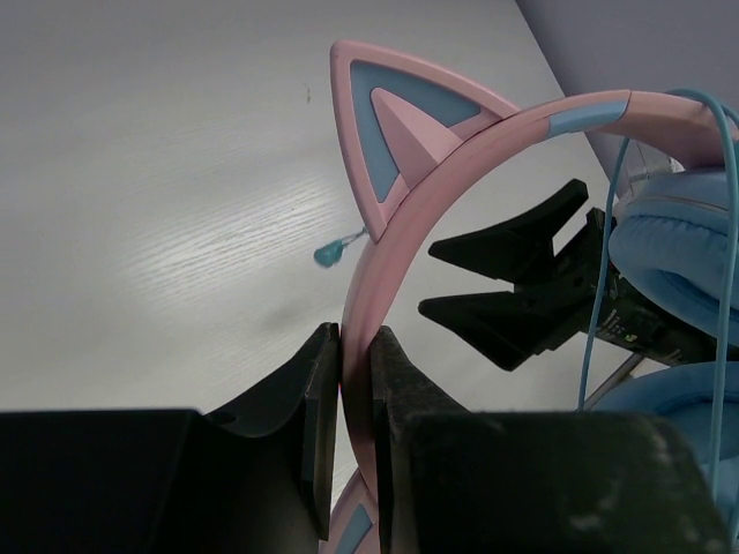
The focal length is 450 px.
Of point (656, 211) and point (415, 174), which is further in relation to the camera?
point (656, 211)

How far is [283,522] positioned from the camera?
0.066 m

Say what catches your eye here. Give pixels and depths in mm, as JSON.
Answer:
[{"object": "pink headband", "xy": [462, 156], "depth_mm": 120}]

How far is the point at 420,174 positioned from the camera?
123mm

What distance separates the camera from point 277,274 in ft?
1.523

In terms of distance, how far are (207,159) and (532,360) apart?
0.461m

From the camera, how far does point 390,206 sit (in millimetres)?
123

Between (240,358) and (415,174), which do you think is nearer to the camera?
(415,174)

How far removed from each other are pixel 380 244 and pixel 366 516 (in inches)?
3.31

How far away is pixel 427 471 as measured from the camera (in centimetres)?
3.2

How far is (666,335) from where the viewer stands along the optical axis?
0.306 meters

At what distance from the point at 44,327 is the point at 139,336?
71mm

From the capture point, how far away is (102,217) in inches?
15.87

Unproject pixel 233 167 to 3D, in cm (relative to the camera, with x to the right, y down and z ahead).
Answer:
(-14.5, -12.0, 46.9)

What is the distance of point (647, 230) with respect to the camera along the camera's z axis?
14.5 centimetres

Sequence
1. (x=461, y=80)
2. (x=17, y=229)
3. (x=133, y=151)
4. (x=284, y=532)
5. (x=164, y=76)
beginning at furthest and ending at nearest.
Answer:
(x=164, y=76)
(x=133, y=151)
(x=17, y=229)
(x=461, y=80)
(x=284, y=532)

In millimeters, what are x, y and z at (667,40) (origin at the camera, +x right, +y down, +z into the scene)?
(416, -342, 630)

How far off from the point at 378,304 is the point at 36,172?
40.7cm
